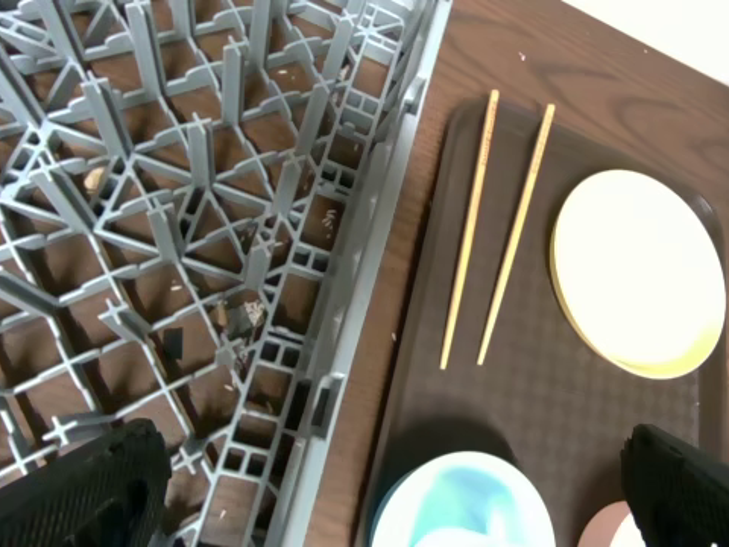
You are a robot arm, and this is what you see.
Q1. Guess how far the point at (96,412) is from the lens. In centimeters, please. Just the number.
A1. 28.9

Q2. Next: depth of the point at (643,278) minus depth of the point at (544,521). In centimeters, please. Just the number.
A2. 12.2

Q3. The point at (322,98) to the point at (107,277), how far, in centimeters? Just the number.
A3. 17.2

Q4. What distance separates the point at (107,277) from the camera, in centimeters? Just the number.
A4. 30.0

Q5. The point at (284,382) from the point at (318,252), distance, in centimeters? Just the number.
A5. 8.9

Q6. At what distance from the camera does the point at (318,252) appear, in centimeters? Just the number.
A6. 34.2

